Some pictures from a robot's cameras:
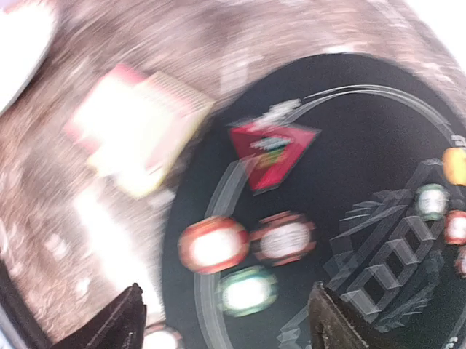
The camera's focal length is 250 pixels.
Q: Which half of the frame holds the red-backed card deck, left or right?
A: Left
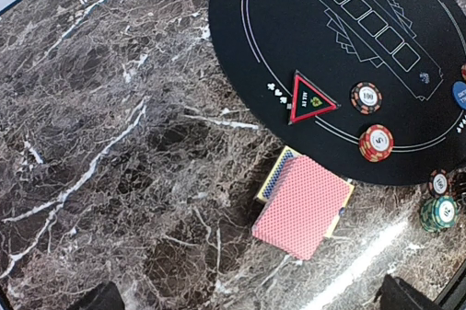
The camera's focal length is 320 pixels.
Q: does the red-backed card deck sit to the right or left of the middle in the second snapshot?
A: Right
